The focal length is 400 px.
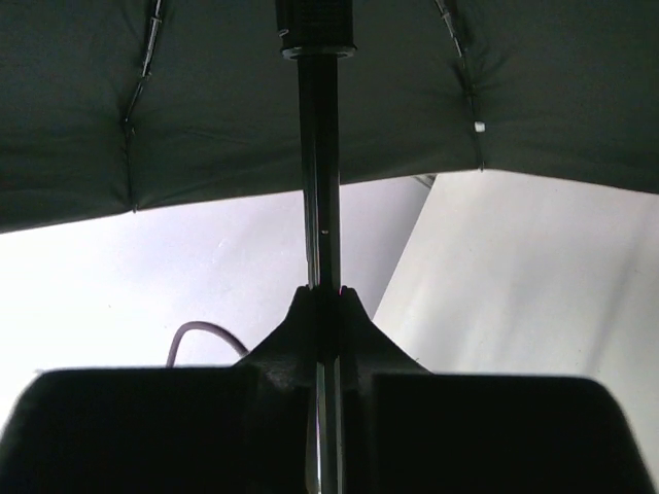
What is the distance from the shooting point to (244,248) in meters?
0.75

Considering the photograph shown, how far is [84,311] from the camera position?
65.3cm

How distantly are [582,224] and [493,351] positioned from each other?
205mm

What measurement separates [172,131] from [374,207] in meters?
0.52

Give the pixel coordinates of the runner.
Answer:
(315, 26)

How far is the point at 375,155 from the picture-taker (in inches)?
18.86

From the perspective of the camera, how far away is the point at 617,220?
485 millimetres

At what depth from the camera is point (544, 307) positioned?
508 millimetres

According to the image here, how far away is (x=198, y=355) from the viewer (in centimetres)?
72.8

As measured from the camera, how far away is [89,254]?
0.65 metres

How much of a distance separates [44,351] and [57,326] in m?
0.04

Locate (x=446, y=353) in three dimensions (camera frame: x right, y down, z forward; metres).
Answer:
(0.172, 0.167, 0.610)

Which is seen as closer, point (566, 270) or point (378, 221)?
point (566, 270)

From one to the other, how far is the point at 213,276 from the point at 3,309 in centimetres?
31.7

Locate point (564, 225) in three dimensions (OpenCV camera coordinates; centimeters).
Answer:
(31.7, -2.5, 54.5)

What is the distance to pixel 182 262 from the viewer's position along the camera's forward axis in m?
0.71

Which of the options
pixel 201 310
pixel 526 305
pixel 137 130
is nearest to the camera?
pixel 137 130

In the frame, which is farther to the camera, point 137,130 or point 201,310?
point 201,310

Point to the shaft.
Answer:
(318, 153)
